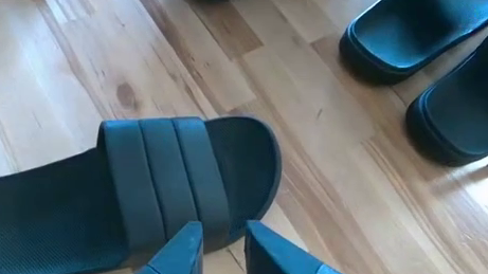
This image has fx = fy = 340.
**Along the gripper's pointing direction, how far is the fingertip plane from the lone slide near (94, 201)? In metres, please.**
Something like 0.133 m.

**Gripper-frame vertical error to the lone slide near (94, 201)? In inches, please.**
Move 1.9 in down.

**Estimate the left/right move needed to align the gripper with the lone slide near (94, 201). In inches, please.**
It comes to 3.3 in left.

